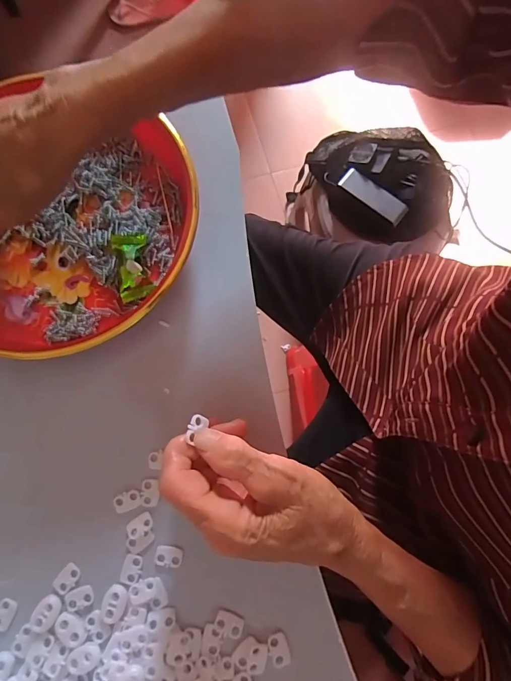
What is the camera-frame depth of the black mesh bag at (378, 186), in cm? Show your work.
Edges: (285, 194), (453, 194)
True size across the view ≈ 31.9 cm
Apparent size = 453 − 285 = 168 px
Focal length ≈ 390 px
Distance = focal length × true size / apparent size = 390 × 31.9 / 168 = 74.1 cm
